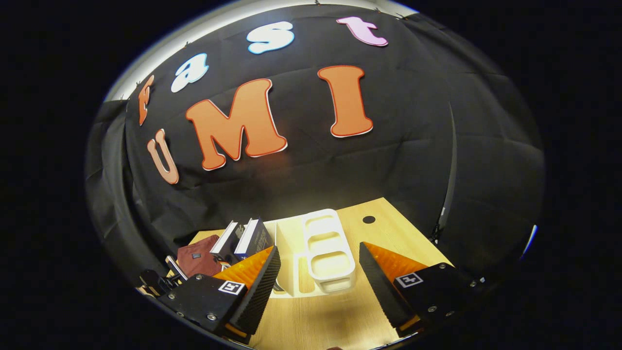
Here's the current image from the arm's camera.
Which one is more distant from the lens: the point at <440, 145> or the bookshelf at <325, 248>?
point at <440, 145>
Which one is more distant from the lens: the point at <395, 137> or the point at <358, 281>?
point at <395, 137>
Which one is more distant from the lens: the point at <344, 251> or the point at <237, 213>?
point at <237, 213>
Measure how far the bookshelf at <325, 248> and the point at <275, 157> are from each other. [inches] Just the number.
15.3
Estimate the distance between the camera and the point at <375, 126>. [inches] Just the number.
21.2
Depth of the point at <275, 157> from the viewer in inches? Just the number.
21.9
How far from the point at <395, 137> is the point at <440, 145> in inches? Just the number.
11.9
